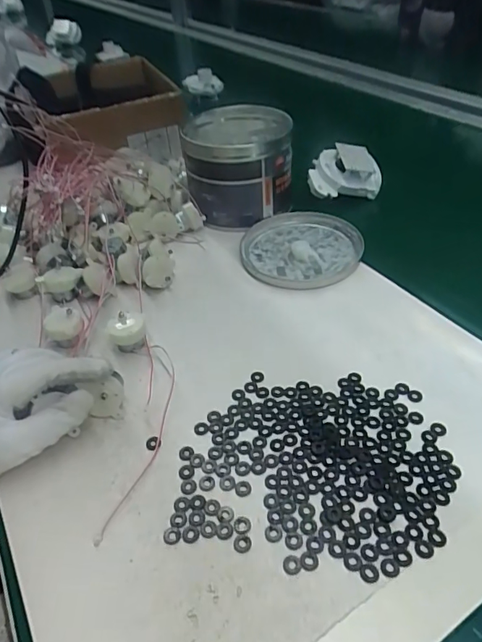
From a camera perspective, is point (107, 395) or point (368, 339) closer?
point (107, 395)

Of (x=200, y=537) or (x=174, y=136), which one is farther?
(x=174, y=136)

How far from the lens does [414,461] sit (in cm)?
31.7

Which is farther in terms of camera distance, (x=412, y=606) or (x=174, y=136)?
(x=174, y=136)

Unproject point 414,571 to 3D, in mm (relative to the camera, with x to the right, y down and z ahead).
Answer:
(99, 143, 267)

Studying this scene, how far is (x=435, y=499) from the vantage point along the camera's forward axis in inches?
11.69

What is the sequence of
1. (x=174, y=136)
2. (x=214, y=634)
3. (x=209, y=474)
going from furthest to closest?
(x=174, y=136)
(x=209, y=474)
(x=214, y=634)

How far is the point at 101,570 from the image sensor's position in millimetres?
274

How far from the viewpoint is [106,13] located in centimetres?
174.5

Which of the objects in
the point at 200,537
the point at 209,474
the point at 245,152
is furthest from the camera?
the point at 245,152

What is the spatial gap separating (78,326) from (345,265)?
0.887ft

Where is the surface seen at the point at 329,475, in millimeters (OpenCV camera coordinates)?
(59, 104, 313)

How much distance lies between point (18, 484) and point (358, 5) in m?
1.929

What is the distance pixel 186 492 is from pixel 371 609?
129mm

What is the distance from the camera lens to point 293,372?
0.375 meters

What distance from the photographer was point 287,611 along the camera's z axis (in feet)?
0.840

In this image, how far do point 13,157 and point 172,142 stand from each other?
261 mm

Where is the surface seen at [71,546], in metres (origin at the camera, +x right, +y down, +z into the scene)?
(-0.104, 0.139, 0.287)

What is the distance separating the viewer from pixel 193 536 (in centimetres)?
29.0

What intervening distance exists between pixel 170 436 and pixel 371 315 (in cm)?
20.6

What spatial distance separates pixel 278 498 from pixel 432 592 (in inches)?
3.92

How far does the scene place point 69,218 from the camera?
0.508 metres

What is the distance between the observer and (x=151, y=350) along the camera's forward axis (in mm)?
400
